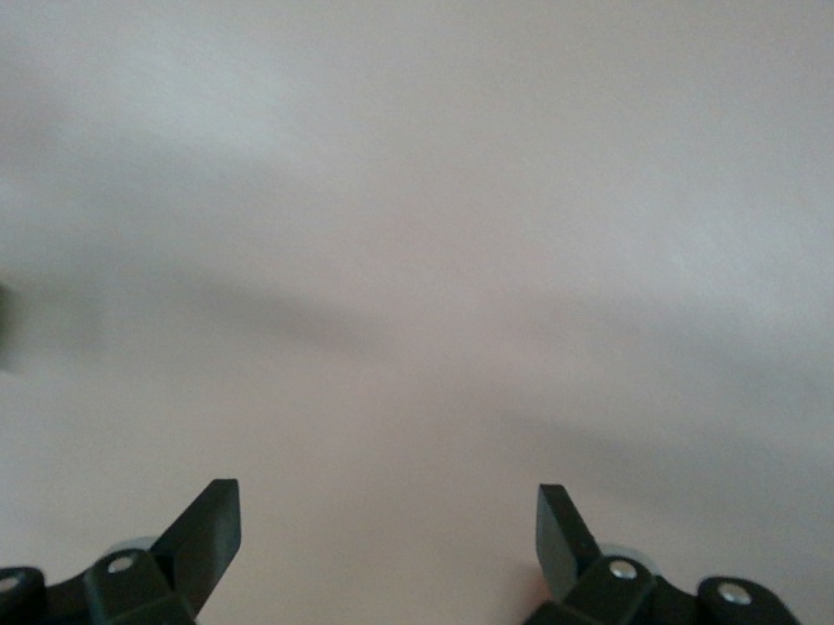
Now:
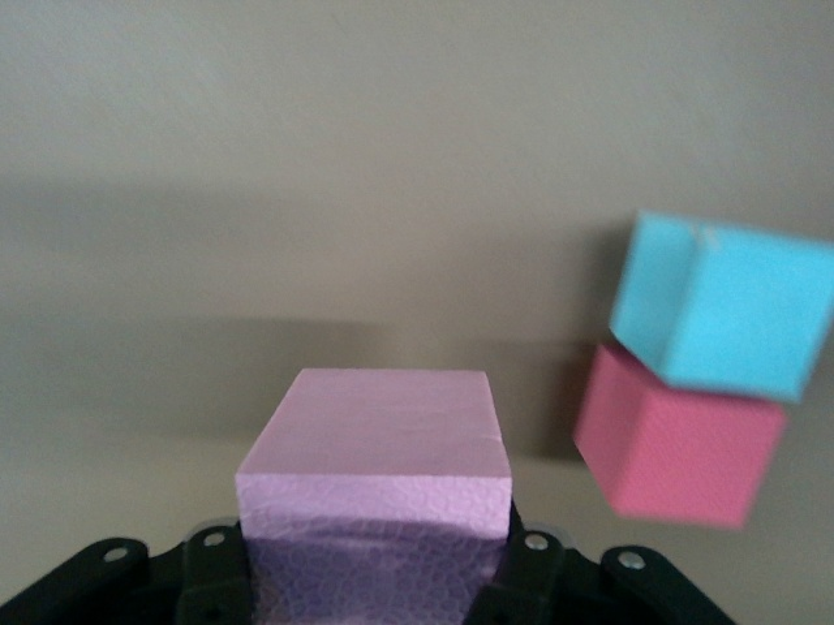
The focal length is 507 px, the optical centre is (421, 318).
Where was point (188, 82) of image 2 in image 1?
[336, 360]
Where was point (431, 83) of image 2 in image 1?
[488, 392]
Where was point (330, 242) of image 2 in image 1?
[401, 469]
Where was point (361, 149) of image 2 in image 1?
[435, 419]
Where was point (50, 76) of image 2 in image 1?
[252, 340]
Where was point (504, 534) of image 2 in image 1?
on the gripper
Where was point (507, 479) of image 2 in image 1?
moved
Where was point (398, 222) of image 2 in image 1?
[448, 466]
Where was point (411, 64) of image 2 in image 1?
[477, 379]
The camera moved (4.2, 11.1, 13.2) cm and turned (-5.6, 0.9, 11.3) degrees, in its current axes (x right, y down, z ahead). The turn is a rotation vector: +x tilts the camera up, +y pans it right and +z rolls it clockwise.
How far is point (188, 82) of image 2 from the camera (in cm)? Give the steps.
In image 1: (336, 360)
Lens distortion: small
Corrected for the turn = (336, 360) rotated by (5.6, -0.9, -11.3) degrees = (333, 327)
Parallax in y = 327 − 82 = 245 px
Pixels from centre = 327 − 318 = 9 px
Depth = (focal length × move down − pixels from centre × move ahead) / parallax = (507 × 11.1 − 9 × 13.2) / 245 = (5627.7 − 118.8) / 245 = 5508.9 / 245 = 22.5 cm
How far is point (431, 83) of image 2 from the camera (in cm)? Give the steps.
In image 1: (488, 392)
Lens distortion: small
Corrected for the turn = (488, 392) rotated by (5.6, -0.9, -11.3) degrees = (488, 329)
Parallax in y = 329 − 83 = 246 px
Pixels from centre = 329 − 318 = 11 px
Depth = (focal length × move down − pixels from centre × move ahead) / parallax = (507 × 11.1 − 11 × 13.2) / 246 = (5627.7 − 145.2) / 246 = 5482.5 / 246 = 22.3 cm
